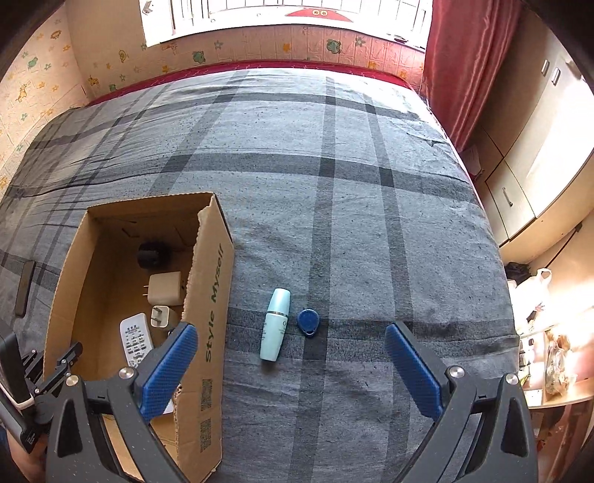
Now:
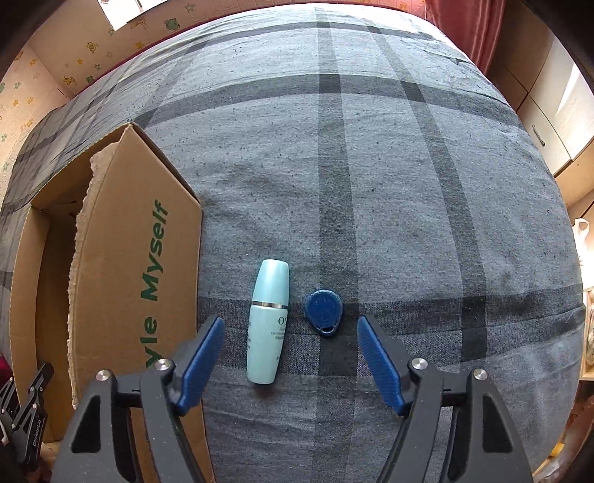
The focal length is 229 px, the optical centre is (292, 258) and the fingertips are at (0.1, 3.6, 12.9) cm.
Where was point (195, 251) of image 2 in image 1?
[229, 278]
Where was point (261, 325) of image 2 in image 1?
[273, 325]
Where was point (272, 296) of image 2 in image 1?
[280, 309]
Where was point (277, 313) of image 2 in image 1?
[283, 319]
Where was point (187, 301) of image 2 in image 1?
[224, 308]
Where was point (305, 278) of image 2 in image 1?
[298, 302]
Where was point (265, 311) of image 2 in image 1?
[276, 317]
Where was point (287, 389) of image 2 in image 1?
[282, 368]
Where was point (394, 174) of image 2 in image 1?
[359, 243]
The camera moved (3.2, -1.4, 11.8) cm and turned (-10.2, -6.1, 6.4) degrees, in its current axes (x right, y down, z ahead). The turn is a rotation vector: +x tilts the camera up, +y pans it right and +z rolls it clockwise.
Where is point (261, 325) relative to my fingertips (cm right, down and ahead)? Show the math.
Match in image 1: (273, 325)
Lens distortion: small
With the camera's turn undone = (273, 325) rotated by (10.2, 6.1, -6.4) degrees = (303, 283)
Parallax in x = 303 − 261 = 42 px
Pixels from centre = 303 − 292 = 11 px
Depth = (focal length × move right − pixels from centre × move ahead) ÷ parallax = (229 × 3.2 − 11 × 11.8) ÷ 42 = (732.8 − 129.8) ÷ 42 = 603 ÷ 42 = 14.4 cm
Right of the camera ≈ -2.1 cm
Down from the camera ≈ 4.4 cm
Offset = (right, down, depth) − fingertips = (-2.1, 4.4, 14.4) − (0.1, 3.6, 12.9) = (-2.2, 0.8, 1.5) cm
Is that point where the fingertips would close? maybe
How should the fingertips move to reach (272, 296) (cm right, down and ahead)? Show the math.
Match in image 1: (280, 309)
Lens distortion: small
With the camera's turn undone = (280, 309) rotated by (10.2, 6.1, -6.4) degrees = (308, 267)
Parallax in x = 308 − 272 = 36 px
Pixels from centre = 308 − 292 = 16 px
Depth = (focal length × move right − pixels from centre × move ahead) ÷ parallax = (229 × 3.2 − 16 × 11.8) ÷ 36 = (732.8 − 188.8) ÷ 36 = 544 ÷ 36 = 15.1 cm
Right of the camera = (x − centre x) × depth ÷ focal length = (272 − 292) × 15.1 ÷ 229 = -1.3 cm
Down from the camera = (y − centre y) × depth ÷ focal length = (296 − 258) × 15.1 ÷ 229 = 2.5 cm
Offset = (right, down, depth) − fingertips = (-1.3, 2.5, 15.1) − (0.1, 3.6, 12.9) = (-1.4, -1.1, 2.2) cm
Is that point where the fingertips would close? no
